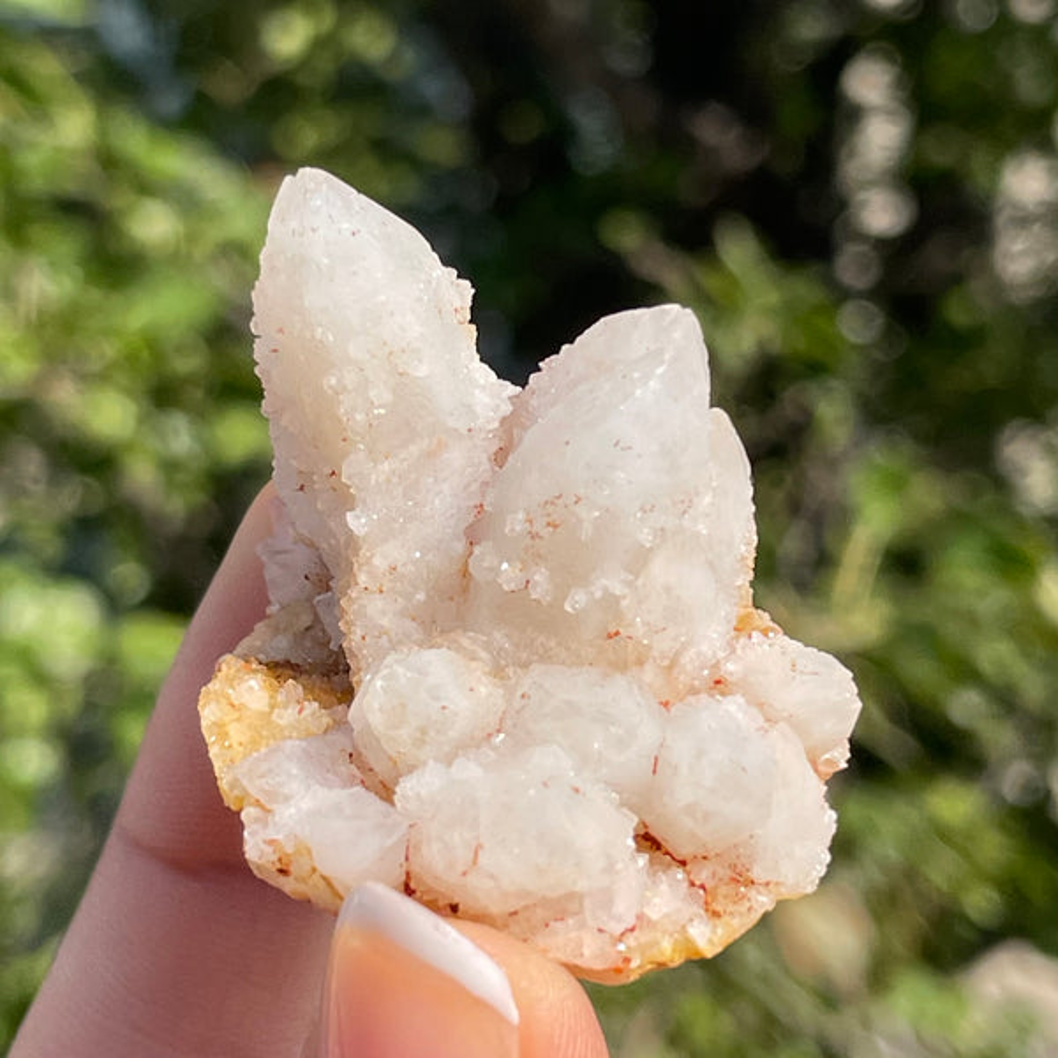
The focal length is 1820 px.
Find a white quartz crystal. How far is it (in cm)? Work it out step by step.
Pixel: (522, 614)
Edges: (297, 177), (699, 953)
Span in the image = √((699 - 297)² + (953 - 177)²) = 874 px
True span ≈ 5.1 cm
Depth = focal length · true span / span in the image = 1820 · 5.1 / 874 = 10.6 cm
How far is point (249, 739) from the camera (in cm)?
10.5
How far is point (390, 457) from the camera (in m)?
0.113
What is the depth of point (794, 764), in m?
0.107
